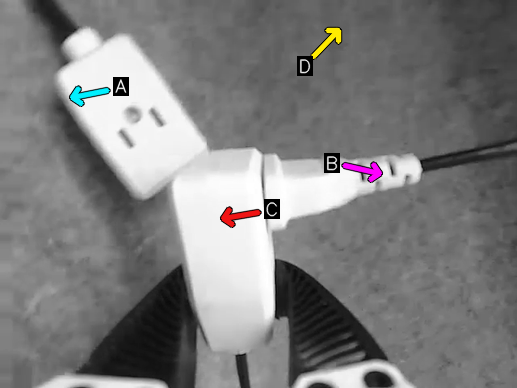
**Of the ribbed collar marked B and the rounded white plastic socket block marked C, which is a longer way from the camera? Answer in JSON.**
{"answer": "ribbed collar"}

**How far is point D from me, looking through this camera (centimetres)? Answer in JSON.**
{"answer_cm": 16.3}

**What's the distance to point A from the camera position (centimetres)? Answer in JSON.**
{"answer_cm": 11.9}

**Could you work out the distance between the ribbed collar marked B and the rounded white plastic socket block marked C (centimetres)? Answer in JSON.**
{"answer_cm": 5.5}

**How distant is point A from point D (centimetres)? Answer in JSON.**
{"answer_cm": 11.2}

